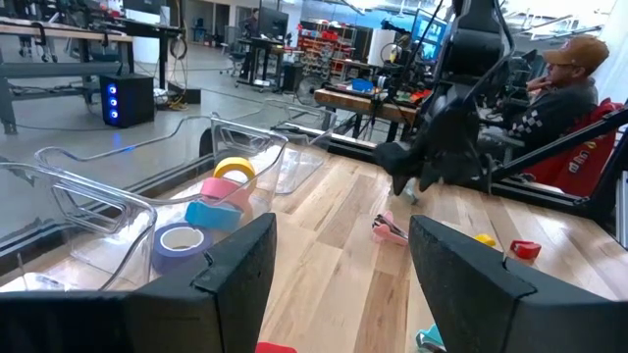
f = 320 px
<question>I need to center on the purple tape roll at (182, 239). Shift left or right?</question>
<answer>left</answer>
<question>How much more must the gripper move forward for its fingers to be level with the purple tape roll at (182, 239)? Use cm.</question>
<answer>19.6</answer>
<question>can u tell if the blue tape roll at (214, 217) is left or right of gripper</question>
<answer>left</answer>
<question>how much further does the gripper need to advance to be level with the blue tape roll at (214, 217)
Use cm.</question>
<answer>23.0</answer>
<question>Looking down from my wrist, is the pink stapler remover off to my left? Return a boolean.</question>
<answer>false</answer>
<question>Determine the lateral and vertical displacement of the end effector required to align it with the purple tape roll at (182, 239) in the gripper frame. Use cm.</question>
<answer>15.3 left / 11.9 down</answer>
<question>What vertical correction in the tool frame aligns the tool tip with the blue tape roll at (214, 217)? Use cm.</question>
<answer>11.0 down</answer>
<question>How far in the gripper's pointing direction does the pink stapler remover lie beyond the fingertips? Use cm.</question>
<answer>30.9</answer>
